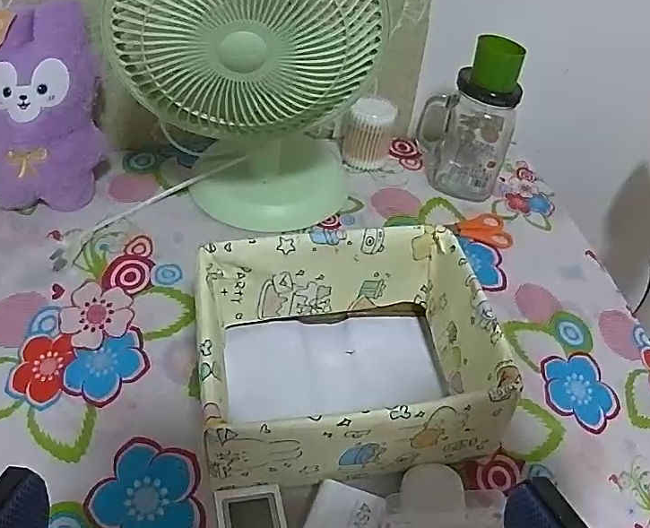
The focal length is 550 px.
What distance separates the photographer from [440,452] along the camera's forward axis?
1.149 ft

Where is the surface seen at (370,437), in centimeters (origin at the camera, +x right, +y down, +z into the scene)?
(2.8, 10.1, 31.3)

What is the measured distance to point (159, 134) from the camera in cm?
63.1

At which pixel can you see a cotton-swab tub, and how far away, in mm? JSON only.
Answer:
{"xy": [368, 134], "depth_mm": 610}

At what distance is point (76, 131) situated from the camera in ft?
1.66

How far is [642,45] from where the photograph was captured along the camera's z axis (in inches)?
26.73

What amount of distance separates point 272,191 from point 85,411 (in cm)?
29.0

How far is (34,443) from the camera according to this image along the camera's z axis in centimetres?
35.6

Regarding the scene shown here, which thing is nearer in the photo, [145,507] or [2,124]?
[145,507]

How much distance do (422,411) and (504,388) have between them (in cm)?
5.6

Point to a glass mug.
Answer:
(470, 142)

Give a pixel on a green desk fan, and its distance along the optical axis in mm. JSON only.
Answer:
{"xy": [246, 48], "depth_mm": 366}

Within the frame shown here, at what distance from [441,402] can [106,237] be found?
1.223 ft

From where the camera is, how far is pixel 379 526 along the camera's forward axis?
0.33 metres

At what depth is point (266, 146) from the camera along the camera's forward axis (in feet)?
1.81

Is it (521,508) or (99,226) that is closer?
(521,508)

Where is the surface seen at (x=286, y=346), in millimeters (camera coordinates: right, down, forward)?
(-31, 66, 439)

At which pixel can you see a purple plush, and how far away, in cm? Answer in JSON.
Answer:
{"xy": [39, 107], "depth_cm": 47.4}

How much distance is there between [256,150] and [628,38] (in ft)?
1.86

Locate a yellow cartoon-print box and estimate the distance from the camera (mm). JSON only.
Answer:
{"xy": [362, 438], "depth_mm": 314}

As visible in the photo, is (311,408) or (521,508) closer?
(521,508)

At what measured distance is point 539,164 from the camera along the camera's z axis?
80.8cm
